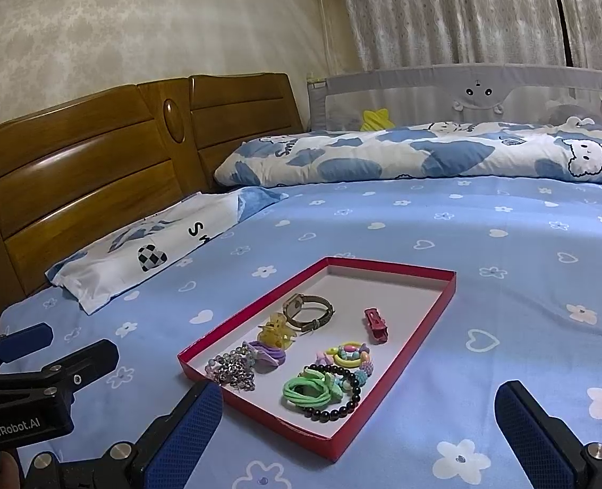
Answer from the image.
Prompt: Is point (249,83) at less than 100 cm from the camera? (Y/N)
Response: N

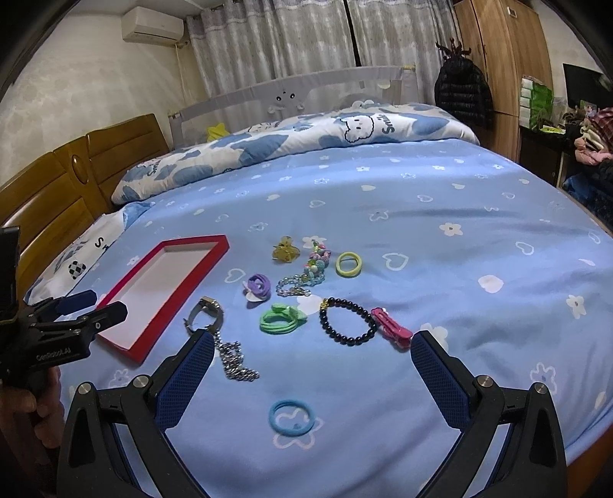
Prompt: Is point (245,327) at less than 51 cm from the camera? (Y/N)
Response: Y

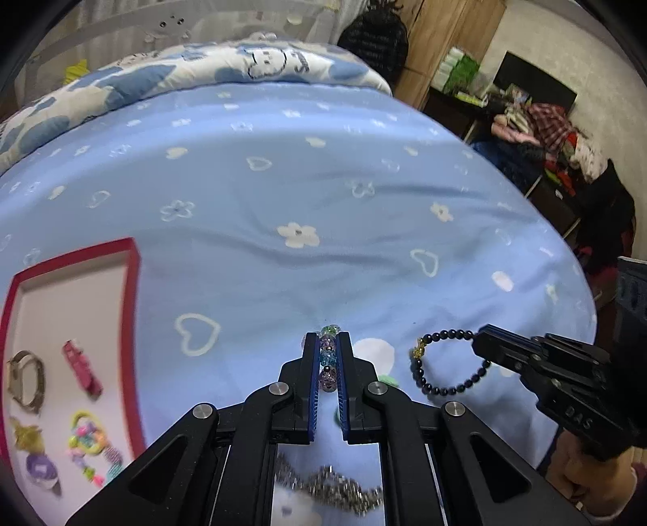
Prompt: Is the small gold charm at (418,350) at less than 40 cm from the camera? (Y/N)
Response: Y

